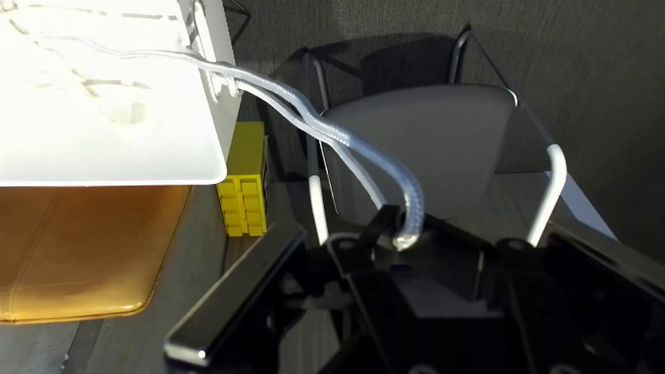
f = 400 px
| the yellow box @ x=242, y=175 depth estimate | 1.28 m |
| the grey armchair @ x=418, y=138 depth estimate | 1.00 m |
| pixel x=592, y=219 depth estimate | 1.51 m |
